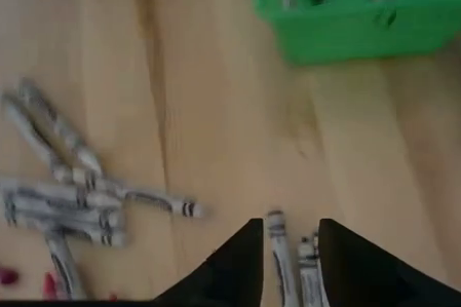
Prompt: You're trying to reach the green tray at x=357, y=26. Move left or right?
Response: right

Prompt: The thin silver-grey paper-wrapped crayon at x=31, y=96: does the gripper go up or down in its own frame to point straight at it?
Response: up

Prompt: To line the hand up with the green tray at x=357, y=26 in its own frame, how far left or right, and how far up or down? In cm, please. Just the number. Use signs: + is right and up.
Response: (3.3, 6.9)

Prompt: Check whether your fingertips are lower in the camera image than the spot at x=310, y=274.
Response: no

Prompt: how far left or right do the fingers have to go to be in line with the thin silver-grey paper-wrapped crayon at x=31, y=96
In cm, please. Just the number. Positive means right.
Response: -16.0

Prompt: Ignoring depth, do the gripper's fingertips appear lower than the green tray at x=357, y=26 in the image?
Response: yes

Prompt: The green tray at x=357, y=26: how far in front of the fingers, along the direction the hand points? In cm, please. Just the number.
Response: 7.6

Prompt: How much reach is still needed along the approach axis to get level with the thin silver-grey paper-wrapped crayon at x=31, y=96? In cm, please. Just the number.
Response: 11.6

